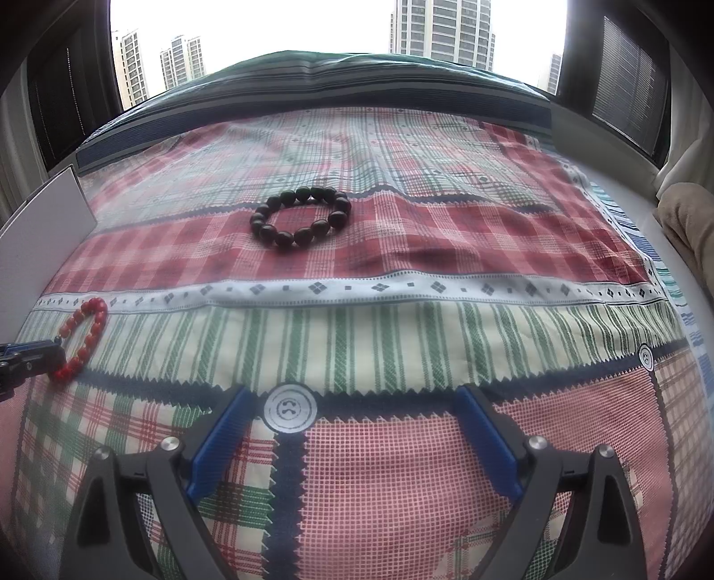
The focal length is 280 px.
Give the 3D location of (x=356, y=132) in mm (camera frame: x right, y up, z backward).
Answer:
(5, 225, -301)

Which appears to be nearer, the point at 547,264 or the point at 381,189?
the point at 547,264

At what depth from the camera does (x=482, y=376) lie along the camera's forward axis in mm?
114

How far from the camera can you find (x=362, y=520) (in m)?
0.077

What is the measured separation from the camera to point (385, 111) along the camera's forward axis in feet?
1.246

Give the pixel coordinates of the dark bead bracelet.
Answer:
(301, 218)

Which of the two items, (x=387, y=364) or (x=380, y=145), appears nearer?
(x=387, y=364)

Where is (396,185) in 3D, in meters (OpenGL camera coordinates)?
(0.038, 0.105, -0.218)

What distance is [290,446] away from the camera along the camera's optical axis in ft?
0.315

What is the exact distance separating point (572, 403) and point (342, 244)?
0.166 metres

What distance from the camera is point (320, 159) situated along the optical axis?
26.8cm

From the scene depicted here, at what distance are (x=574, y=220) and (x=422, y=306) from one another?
9.03 inches

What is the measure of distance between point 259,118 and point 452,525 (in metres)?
0.559

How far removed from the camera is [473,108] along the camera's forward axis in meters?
0.389

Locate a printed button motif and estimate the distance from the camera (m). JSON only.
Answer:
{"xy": [289, 408], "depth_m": 0.107}

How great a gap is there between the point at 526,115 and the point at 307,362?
628 mm

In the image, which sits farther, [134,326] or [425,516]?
[134,326]

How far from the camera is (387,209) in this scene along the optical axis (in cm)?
18.6

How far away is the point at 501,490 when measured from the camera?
0.060 m
